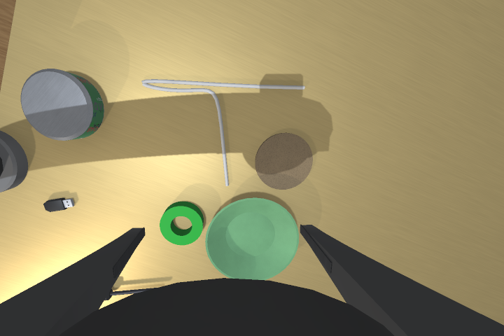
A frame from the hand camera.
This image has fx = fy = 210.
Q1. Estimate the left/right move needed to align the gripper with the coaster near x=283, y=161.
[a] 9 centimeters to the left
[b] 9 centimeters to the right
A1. b

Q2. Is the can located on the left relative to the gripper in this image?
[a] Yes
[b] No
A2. a

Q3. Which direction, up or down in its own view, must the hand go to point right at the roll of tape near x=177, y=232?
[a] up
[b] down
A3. b

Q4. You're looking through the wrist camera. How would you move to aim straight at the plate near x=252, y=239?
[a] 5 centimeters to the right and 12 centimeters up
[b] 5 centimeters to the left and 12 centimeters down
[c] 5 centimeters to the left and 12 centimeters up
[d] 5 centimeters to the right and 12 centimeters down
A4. d

